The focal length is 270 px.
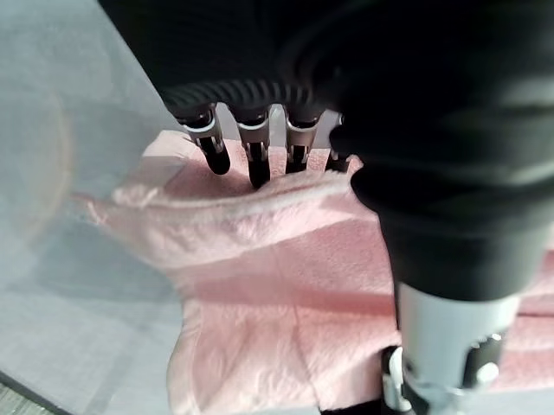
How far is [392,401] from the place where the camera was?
0.168 metres

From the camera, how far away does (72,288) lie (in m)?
0.344

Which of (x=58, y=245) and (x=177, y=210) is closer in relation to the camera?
(x=177, y=210)

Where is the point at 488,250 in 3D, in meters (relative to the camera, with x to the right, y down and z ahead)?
(0.047, 0.006, 0.062)

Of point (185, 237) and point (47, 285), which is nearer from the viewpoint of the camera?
point (185, 237)

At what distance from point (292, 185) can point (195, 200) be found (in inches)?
2.27

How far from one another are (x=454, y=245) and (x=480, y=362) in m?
0.038

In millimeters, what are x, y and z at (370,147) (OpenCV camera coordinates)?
(20, -18, 63)

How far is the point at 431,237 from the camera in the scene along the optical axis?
0.211 ft

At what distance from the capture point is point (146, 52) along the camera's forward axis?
0.069 m

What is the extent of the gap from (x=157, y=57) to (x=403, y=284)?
3.61 inches

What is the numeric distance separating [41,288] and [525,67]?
0.479 m

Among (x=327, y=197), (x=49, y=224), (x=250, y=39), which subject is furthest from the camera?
(x=49, y=224)

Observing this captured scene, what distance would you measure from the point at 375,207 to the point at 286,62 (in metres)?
0.042

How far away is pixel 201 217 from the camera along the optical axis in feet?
0.525

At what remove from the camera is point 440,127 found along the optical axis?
0.051 meters

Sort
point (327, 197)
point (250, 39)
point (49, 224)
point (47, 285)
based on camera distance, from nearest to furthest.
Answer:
point (250, 39) < point (327, 197) < point (49, 224) < point (47, 285)

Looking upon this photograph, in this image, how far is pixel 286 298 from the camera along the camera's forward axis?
0.177 m

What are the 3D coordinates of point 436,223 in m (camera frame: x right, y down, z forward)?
(0.035, 0.000, 0.062)

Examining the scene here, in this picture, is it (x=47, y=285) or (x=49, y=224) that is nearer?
(x=49, y=224)

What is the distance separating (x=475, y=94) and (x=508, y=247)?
0.036 m

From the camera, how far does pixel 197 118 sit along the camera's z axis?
0.362 ft

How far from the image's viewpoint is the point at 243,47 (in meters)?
0.062
